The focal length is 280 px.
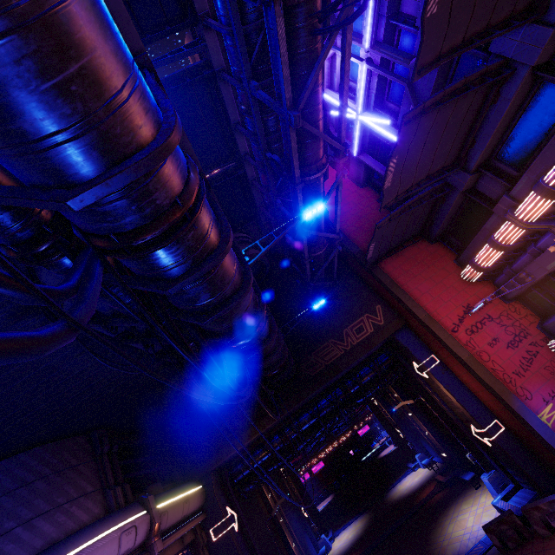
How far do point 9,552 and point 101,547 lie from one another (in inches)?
91.7

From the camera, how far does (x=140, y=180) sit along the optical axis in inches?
122

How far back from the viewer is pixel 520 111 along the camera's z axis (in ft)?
31.6

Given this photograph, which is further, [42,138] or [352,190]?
[352,190]

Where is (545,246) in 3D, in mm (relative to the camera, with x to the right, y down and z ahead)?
(10831, -1246, 11234)

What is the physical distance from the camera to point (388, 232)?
45.5ft

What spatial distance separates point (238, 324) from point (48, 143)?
5.23 meters

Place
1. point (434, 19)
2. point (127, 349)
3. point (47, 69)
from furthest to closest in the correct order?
point (127, 349) → point (434, 19) → point (47, 69)

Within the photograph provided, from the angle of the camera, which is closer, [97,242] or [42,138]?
[42,138]

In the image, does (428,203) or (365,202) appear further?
(365,202)

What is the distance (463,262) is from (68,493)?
64.3 ft

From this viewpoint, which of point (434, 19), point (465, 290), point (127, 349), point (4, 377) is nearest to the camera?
point (434, 19)

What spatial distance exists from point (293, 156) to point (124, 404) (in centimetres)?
1155

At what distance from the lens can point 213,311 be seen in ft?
18.9

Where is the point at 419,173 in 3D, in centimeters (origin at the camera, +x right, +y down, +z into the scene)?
(575, -420, 1126)

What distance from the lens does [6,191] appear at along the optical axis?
2.87 meters

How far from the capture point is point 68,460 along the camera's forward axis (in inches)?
381

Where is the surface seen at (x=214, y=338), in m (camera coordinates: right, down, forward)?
(-1.61, 1.56, 7.09)

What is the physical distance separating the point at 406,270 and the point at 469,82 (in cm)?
909

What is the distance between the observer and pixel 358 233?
56.8ft

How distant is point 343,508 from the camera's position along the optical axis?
32.1 metres

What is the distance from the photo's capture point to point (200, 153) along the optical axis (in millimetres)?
12320

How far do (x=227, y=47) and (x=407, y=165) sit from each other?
7.21 m
